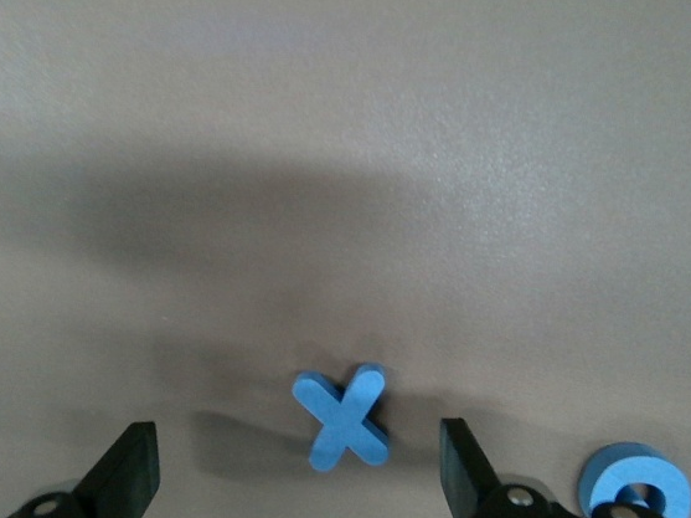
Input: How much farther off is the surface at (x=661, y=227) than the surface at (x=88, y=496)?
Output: 4.1 centimeters
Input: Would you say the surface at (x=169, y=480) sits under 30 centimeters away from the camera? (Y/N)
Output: Y
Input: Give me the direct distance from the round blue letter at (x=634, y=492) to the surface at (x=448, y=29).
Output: 16.2 centimeters
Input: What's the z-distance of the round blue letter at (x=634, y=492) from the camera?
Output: 16.3 centimeters
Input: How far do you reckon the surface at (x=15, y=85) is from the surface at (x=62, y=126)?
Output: 1.9 centimeters
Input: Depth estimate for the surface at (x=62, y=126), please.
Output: 14.9 centimeters
